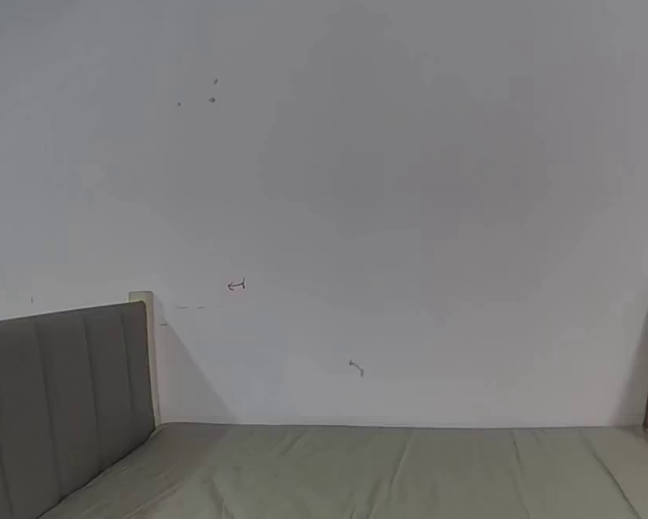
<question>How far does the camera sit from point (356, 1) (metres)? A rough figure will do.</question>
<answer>1.25</answer>
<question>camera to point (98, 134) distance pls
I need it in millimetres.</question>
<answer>1300</answer>
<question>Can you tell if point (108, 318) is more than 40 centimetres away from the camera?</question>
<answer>yes</answer>
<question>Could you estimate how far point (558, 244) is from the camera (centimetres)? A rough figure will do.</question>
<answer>116</answer>
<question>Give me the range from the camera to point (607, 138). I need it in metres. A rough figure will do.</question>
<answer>1.15</answer>
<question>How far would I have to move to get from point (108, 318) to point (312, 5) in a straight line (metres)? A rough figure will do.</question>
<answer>1.05</answer>
